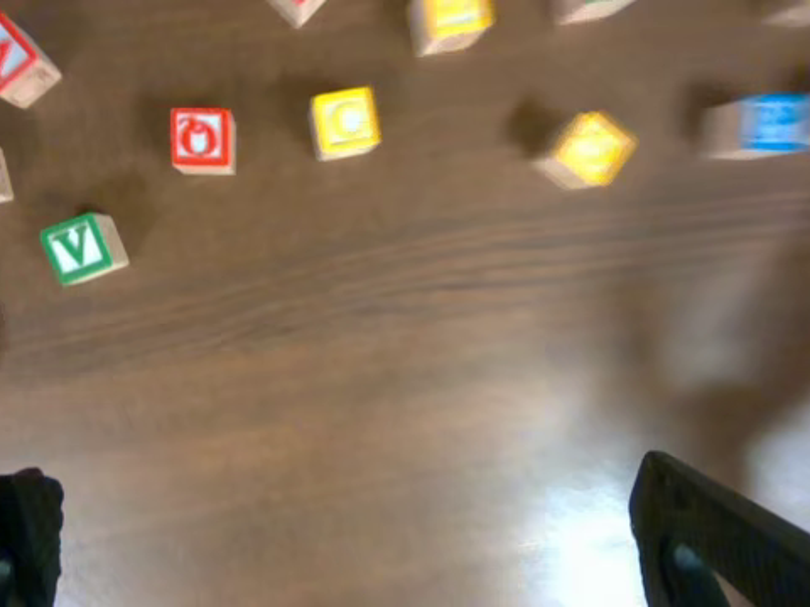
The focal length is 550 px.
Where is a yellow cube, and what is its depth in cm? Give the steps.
Location: (341, 110)
Endpoints: (339, 91), (350, 155)
Apparent size = sqrt((350 - 339)^2 + (155 - 91)^2) = 65 px
Real size: about 3.5 cm
Distance from the camera = focal length * real size / apparent size = 550 * 3.5 / 65 = 29.6 cm
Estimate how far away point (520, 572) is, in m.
0.37
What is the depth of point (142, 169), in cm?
33.3
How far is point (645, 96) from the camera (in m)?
0.37
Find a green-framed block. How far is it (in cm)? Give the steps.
Location: (83, 245)
Endpoints: (73, 220), (95, 276)
Apparent size = sqrt((95 - 73)^2 + (276 - 220)^2) = 60 px
Real size: about 3.4 cm
Distance from the camera = focal length * real size / apparent size = 550 * 3.4 / 60 = 31.2 cm
